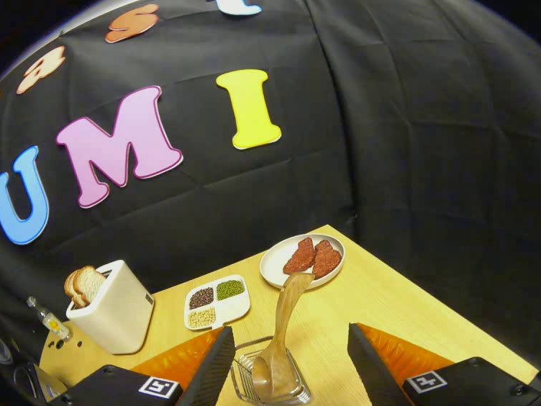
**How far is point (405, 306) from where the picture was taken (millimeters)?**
324 mm

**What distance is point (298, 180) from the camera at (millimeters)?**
818 mm

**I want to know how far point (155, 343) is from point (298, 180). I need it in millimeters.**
720 mm

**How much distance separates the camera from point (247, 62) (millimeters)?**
658 mm

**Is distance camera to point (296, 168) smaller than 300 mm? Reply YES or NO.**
NO

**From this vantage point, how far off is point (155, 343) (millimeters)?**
365 mm

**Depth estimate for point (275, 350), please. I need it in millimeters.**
211 mm

